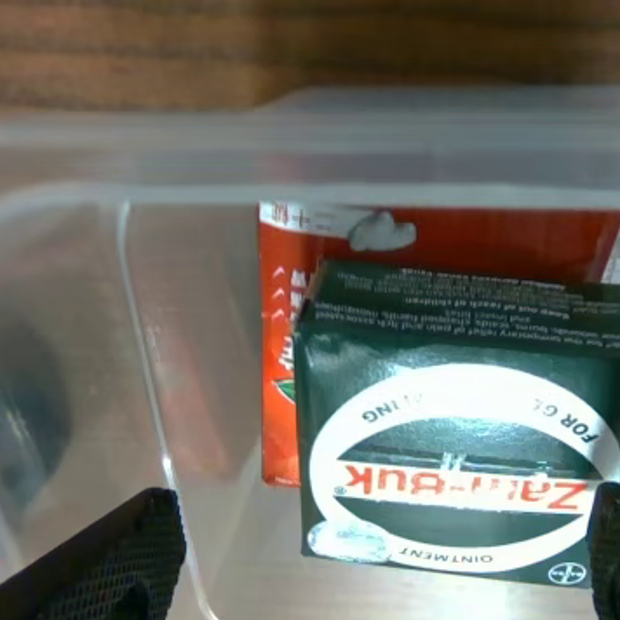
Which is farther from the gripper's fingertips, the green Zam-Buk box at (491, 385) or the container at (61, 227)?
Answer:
container
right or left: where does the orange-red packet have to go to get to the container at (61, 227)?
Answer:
left
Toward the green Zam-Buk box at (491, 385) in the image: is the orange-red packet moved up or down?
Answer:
down
